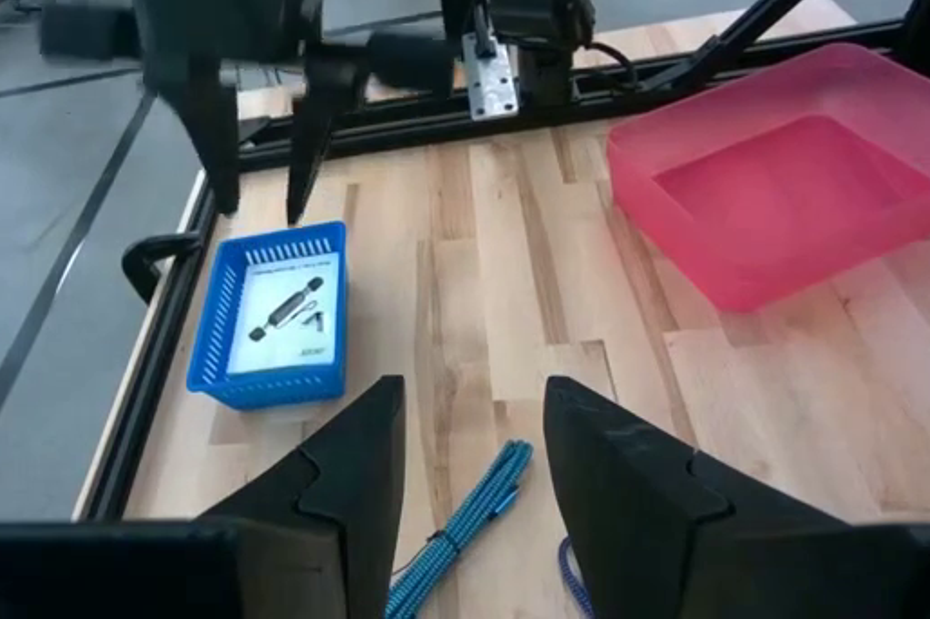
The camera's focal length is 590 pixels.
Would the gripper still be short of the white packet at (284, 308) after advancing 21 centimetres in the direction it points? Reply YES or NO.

YES

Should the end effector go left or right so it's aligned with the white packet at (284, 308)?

Left

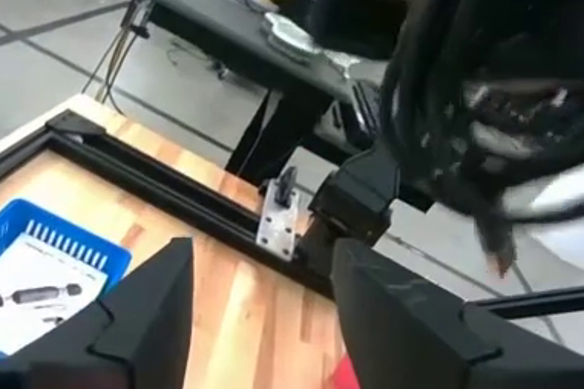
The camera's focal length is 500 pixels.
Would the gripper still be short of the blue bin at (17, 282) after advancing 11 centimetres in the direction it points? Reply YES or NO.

YES

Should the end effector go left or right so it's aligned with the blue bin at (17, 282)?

Left

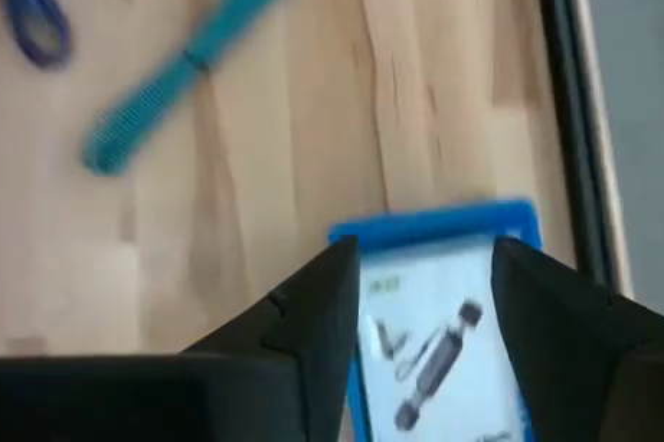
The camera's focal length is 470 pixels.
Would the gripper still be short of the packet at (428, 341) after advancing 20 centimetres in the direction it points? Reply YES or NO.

NO

